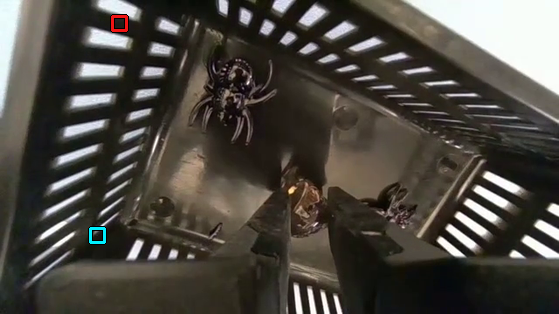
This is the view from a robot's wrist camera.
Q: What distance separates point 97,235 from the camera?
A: Looks like 90 millimeters.
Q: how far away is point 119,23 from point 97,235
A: approx 66 millimeters
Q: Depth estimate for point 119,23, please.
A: 61 millimeters or so.
